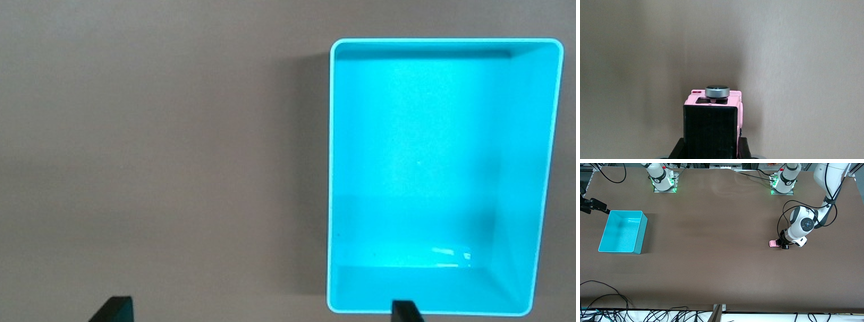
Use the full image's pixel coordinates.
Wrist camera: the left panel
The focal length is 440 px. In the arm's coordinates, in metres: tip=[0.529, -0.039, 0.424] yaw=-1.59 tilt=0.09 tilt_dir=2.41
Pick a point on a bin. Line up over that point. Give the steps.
Bin: at (440, 175)
Spot straight below the gripper: (303, 136)
Gap right in the picture ~ 0.175 m
Gap up in the picture ~ -0.053 m
Picture right, in the arm's axes = (cos(yaw), sin(yaw)) = (cos(-1.59), sin(-1.59)) = (-0.019, -1.000)
Picture up, in the arm's axes = (-sin(yaw), cos(yaw)) = (1.000, -0.019)
Move = gap right * picture right + gap up * picture up = 0.175 * (-0.019, -1.000) + (-0.053) * (1.000, -0.019) = (-0.056, -0.174) m
Target = tip + move = (0.529, -0.039) + (-0.056, -0.174) = (0.473, -0.213) m
Distance to move = sqrt((-0.056)**2 + (-0.174)**2) = 0.183 m
Lined up before moving (within 0.02 m)? 0.183 >= 0.02, so no
